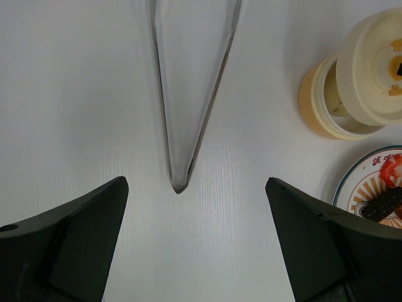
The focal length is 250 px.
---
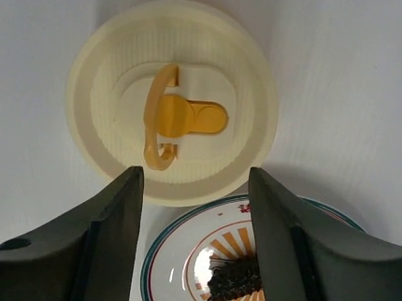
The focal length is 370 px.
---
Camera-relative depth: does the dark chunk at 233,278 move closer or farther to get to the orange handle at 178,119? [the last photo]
closer
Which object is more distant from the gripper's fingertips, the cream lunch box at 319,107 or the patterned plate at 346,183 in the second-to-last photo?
the patterned plate
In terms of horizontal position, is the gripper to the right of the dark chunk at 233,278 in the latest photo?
no
